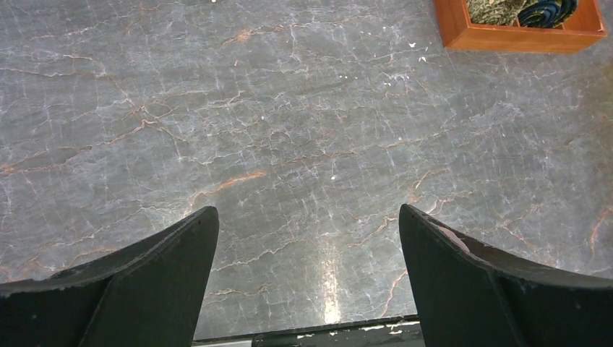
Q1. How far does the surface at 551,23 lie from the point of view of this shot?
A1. 42.7 cm

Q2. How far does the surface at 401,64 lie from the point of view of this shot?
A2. 42.1 cm

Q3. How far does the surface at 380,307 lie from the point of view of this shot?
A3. 35.1 cm

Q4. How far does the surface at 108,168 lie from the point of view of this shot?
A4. 30.8 cm

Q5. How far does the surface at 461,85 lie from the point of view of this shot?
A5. 44.1 cm

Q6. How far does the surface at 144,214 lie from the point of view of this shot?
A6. 30.9 cm

